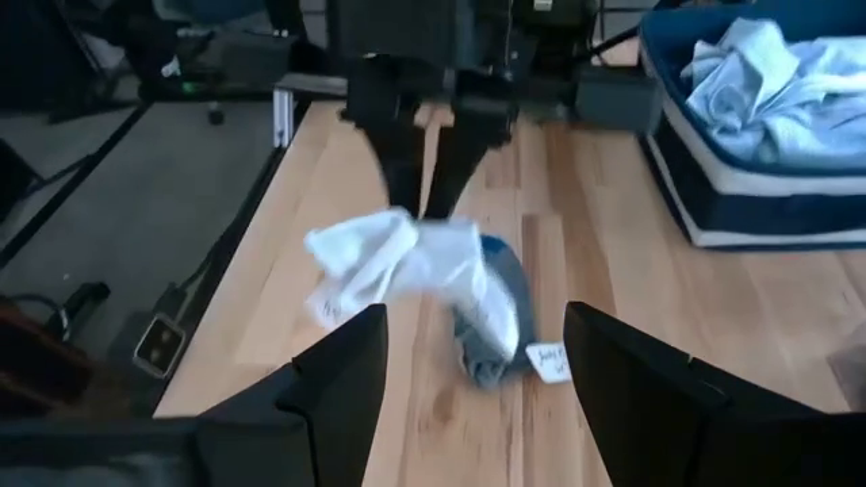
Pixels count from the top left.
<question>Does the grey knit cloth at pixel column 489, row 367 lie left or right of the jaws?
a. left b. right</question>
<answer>b</answer>
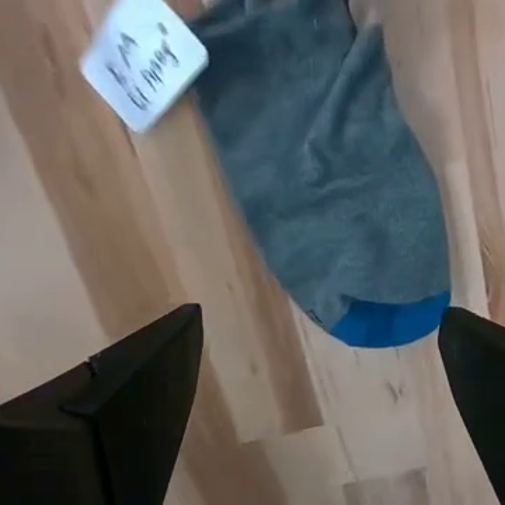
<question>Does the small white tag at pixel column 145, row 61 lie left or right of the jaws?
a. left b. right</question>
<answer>a</answer>
